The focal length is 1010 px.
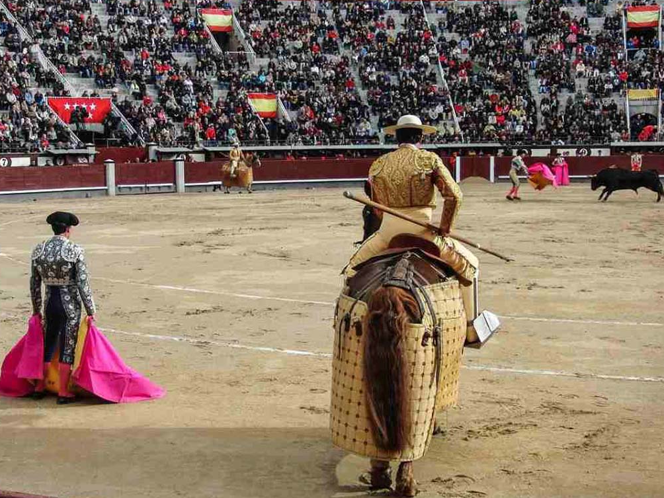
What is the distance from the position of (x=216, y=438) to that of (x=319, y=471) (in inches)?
30.3

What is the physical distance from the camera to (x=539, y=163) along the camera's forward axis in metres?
26.5

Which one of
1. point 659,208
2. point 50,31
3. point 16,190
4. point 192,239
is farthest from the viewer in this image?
point 50,31

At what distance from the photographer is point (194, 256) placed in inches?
511

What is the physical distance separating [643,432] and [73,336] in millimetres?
3245

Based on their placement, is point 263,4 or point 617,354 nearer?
point 617,354

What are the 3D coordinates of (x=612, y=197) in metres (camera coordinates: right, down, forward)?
(6.61, -1.22, 24.00)

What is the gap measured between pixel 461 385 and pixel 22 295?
531 centimetres

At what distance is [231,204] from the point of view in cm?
2336

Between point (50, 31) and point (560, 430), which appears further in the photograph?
point (50, 31)

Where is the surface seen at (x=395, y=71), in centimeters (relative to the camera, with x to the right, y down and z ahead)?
(224, -624, 3559)

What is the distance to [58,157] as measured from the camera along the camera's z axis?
2681 centimetres

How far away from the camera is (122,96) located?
3098 cm

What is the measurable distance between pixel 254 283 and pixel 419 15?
97.5ft

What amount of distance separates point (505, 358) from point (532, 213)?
12.7 meters

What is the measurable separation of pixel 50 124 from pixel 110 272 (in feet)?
55.2

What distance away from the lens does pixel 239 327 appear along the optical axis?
8274mm

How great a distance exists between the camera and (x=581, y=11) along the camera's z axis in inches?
1533

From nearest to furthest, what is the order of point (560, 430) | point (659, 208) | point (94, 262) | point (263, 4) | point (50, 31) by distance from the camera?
point (560, 430) < point (94, 262) < point (659, 208) < point (50, 31) < point (263, 4)

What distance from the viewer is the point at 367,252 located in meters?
4.91

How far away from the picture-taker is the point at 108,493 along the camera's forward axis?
431cm

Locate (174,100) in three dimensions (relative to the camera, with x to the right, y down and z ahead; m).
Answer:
(-4.89, -4.61, 31.27)

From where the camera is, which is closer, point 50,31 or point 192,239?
point 192,239
